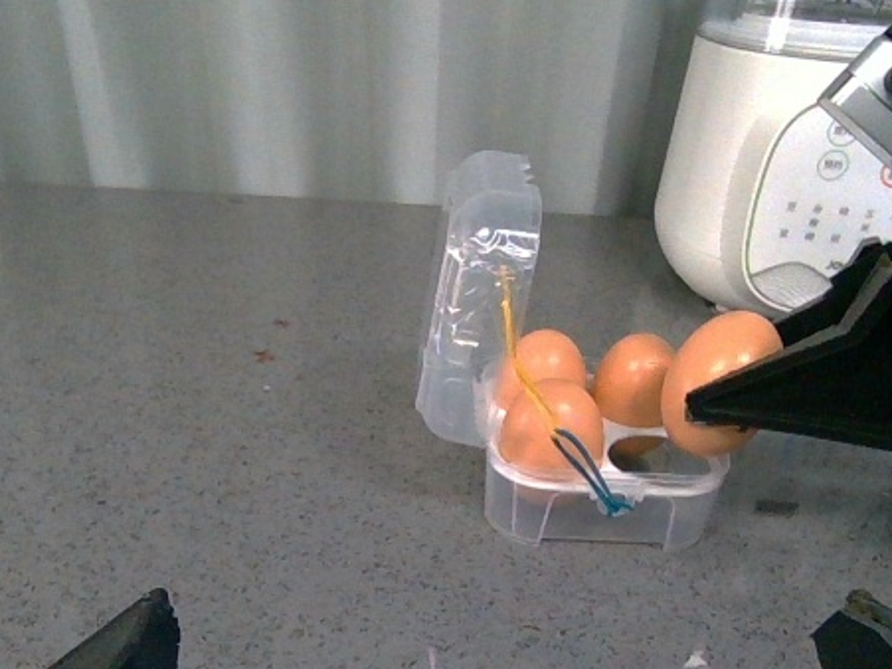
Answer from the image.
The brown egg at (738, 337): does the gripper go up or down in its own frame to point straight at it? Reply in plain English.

In the end effector's frame, the vertical direction toward the brown egg at (738, 337) is down.

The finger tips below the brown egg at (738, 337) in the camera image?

Yes.

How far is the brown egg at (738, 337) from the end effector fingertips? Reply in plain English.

The straight-line distance between the gripper tips and the brown egg at (738, 337) is 229 mm.

